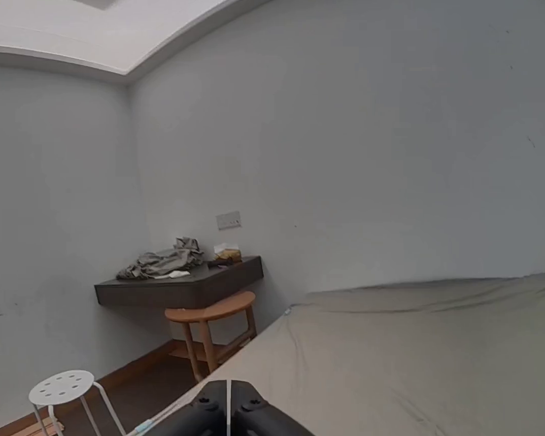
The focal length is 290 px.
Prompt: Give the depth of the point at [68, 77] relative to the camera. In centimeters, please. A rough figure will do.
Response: approx. 168 centimeters

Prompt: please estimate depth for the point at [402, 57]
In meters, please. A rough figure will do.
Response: approx. 1.31 meters

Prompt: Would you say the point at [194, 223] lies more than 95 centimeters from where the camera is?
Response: yes

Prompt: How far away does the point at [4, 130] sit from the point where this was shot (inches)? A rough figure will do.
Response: approx. 48 inches

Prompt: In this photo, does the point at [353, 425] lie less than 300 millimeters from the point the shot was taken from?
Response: no

